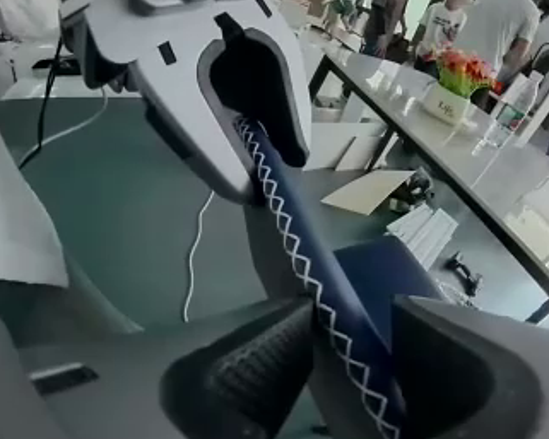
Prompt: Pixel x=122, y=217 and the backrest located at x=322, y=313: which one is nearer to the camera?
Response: The backrest located at x=322, y=313.

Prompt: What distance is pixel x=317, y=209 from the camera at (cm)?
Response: 131.0 cm.

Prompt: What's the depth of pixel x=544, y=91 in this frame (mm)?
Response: 1549 mm.

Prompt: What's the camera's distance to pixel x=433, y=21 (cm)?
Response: 177.7 cm.

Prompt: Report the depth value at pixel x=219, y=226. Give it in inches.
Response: 45.1 in.

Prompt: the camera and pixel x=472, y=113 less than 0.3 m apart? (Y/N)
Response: N.

